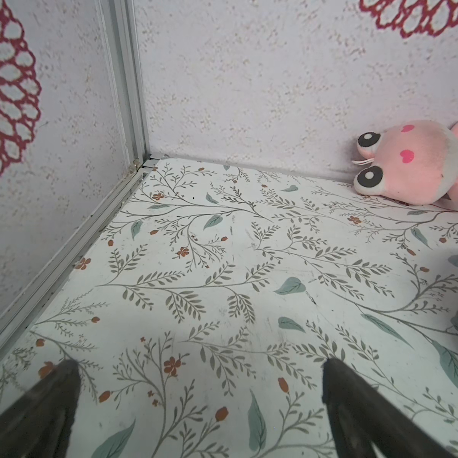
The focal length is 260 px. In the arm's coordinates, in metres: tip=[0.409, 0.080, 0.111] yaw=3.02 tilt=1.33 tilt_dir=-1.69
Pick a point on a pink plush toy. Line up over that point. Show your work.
Pink plush toy: at (425, 163)
Spot straight below the gripper: (202, 448)
Offset right in the picture: about 0.270 m
Offset up in the picture: about 0.239 m
Picture right, in the arm's axes = (cos(yaw), sin(yaw)) = (cos(3.02), sin(3.02)) = (-0.993, 0.121)
Picture up, in the arm's axes = (-sin(yaw), cos(yaw)) = (-0.121, -0.993)
Move = offset right * picture right + offset up * picture up = 0.270 * (-0.993, 0.121) + 0.239 * (-0.121, -0.993) = (-0.297, -0.205) m
New position = tip + move = (0.409, 0.080) + (-0.297, -0.205) = (0.112, -0.125) m
Distance to move = sqrt((-0.297)^2 + (-0.205)^2) = 0.361 m
Lined up before the move (within 0.02 m)? 0.361 >= 0.02, so no
